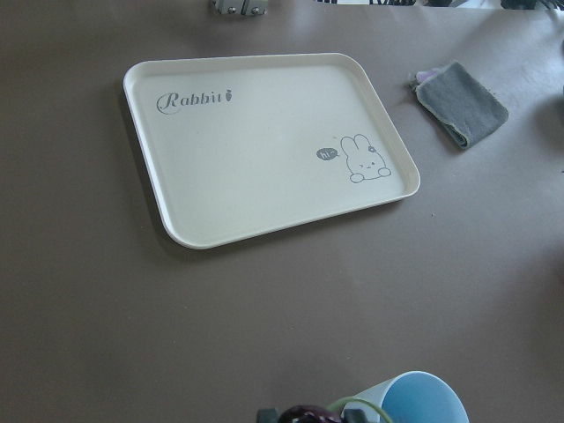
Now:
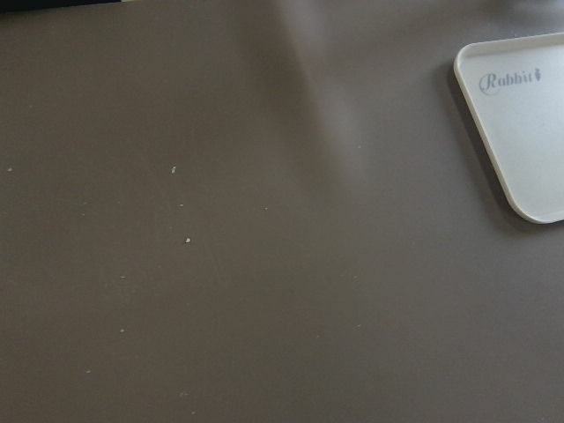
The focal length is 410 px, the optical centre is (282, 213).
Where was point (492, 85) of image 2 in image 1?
[172, 105]
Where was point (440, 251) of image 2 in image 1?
[61, 287]
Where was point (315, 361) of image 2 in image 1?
out of view
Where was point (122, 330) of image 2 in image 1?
out of view
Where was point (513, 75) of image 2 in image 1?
[199, 95]
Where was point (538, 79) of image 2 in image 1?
[228, 100]
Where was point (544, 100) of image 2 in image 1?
[232, 121]
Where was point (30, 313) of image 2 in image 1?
out of view
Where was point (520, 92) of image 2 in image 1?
[205, 112]
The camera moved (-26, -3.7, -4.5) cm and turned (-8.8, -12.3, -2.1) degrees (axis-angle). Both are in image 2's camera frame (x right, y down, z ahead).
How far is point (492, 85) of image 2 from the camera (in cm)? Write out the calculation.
In image 1: (172, 105)
Lens distortion: small
With the camera's turn undone = (172, 105) rotated by (8.8, 12.3, 2.1) degrees = (265, 36)
Disparity in x = 265 − 492 = -227 px
Pixels from centre = 265 − 282 = -17 px
Depth = (focal length × move right − pixels from centre × move ahead) ÷ disparity = (410 × (-26) − (-17) × (-4.5)) ÷ (-227) = (-10660 − 76.5) ÷ (-227) = -10736.5 ÷ (-227) = 47.3 cm
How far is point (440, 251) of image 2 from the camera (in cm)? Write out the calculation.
In image 1: (61, 287)
Lens distortion: small
With the camera's turn undone = (61, 287) rotated by (8.8, 12.3, 2.1) degrees = (165, 214)
Disparity in x = 165 − 440 = -275 px
Pixels from centre = 165 − 282 = -117 px
Depth = (focal length × move right − pixels from centre × move ahead) ÷ disparity = (410 × (-26) − (-117) × (-4.5)) ÷ (-275) = (-10660 − 526.5) ÷ (-275) = -11186.5 ÷ (-275) = 40.7 cm
